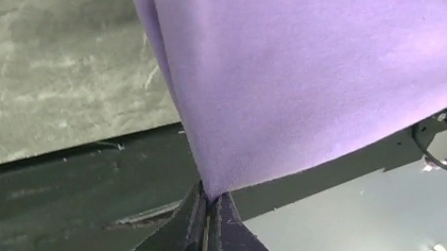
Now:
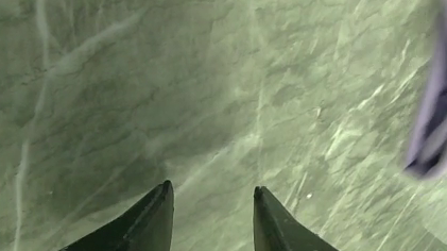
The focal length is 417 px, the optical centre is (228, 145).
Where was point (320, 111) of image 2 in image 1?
out of view
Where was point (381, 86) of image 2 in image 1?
out of view
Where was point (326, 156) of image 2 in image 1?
out of view
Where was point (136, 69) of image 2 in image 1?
out of view
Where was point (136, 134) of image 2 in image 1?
out of view
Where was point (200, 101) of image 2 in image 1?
out of view
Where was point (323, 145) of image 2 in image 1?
out of view
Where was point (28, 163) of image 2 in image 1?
out of view
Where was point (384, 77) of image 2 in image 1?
out of view
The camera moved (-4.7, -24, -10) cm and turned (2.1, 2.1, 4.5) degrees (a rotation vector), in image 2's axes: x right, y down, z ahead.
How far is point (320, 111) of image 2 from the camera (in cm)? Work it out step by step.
Match in image 1: out of view, so can't triangulate
Estimated depth ~ 19.0 cm
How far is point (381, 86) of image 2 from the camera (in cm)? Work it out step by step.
Match in image 1: out of view, so can't triangulate
Estimated depth ~ 20.9 cm
